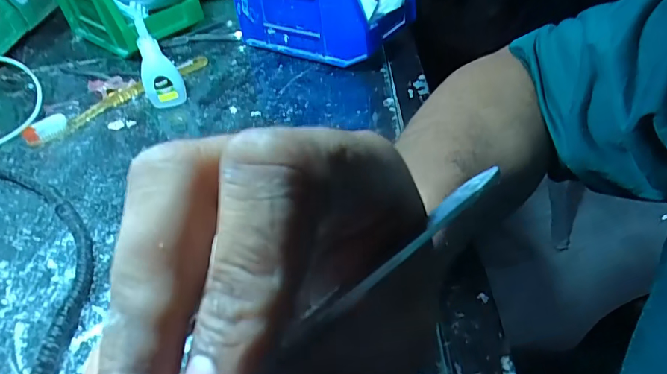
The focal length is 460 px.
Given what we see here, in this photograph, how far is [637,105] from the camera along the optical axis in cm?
24.9

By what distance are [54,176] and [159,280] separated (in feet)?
1.161

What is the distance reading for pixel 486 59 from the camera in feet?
1.080

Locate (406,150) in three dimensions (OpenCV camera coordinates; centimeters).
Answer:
(3.8, -1.9, 24.0)

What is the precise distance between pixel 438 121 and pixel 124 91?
0.327 m

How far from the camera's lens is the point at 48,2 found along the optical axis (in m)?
0.645

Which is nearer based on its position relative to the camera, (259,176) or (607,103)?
(259,176)

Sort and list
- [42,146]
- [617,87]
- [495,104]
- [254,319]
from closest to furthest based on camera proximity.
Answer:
[254,319], [617,87], [495,104], [42,146]

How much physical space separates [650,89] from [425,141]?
120 mm

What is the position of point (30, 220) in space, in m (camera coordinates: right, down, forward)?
(-0.225, 0.025, 0.341)

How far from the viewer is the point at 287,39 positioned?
488 millimetres

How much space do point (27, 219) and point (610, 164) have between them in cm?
40.4

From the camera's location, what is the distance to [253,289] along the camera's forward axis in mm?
78

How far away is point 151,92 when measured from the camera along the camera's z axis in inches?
16.97

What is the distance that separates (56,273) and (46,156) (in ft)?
0.487

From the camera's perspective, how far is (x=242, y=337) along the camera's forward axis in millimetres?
76

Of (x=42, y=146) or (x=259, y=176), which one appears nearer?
(x=259, y=176)

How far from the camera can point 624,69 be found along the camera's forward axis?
0.254 metres

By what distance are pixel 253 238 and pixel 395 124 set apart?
32.1cm

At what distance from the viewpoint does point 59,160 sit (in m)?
0.392

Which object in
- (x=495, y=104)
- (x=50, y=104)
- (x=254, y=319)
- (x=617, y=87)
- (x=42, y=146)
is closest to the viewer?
(x=254, y=319)

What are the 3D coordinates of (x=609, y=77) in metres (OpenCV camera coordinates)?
(0.156, -0.062, 0.260)

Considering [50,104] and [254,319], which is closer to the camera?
[254,319]
